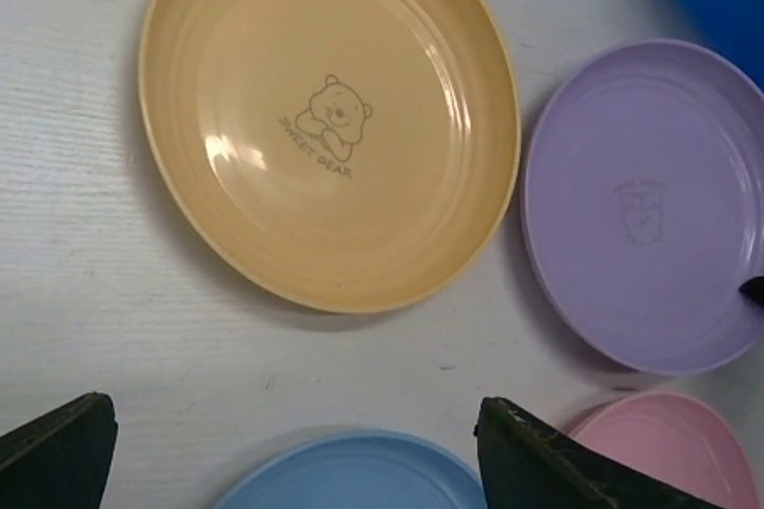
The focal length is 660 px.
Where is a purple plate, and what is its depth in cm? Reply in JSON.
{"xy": [663, 194], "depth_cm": 42.8}
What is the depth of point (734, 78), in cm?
41.1
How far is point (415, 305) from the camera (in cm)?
35.4
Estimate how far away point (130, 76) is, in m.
0.294
